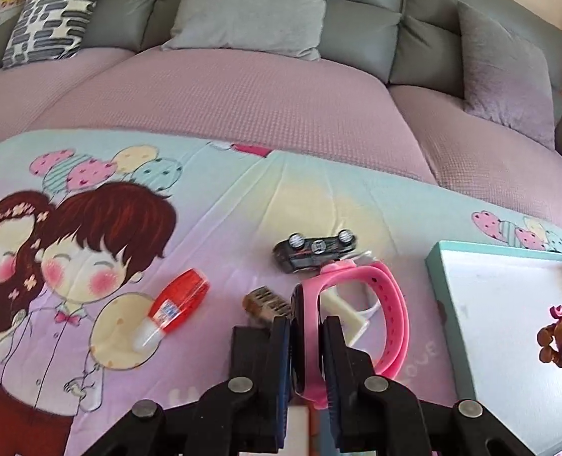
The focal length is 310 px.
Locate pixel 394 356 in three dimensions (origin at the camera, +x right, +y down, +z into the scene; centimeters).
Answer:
(4.7, 5.4, 11.5)

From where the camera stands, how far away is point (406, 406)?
0.200 feet

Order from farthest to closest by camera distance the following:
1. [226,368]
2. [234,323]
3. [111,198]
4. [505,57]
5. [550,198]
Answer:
[505,57], [550,198], [111,198], [234,323], [226,368]

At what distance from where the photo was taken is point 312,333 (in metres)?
0.108

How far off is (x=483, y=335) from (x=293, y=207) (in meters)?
0.234

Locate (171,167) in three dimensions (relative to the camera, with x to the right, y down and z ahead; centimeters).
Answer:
(-12.7, -7.0, 33.7)

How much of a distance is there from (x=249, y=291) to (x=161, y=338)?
0.265 feet

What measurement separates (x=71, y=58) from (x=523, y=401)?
3.938ft

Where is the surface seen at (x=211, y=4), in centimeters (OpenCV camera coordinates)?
(-18.5, -57.1, 62.4)

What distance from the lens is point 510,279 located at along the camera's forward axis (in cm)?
28.6

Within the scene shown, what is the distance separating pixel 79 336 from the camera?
0.197m

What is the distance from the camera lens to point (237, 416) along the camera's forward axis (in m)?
0.064

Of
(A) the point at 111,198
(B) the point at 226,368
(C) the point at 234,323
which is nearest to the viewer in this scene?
(B) the point at 226,368

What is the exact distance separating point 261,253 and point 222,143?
0.626ft

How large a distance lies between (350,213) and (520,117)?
2.579 feet

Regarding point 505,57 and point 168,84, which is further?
point 505,57

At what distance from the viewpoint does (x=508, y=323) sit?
246 millimetres

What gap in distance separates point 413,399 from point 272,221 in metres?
0.246

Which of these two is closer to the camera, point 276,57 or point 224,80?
point 224,80

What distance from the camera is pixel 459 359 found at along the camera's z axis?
0.668 feet

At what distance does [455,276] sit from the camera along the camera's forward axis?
0.922 ft

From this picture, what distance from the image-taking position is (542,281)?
0.949 ft

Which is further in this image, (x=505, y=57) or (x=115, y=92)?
(x=505, y=57)
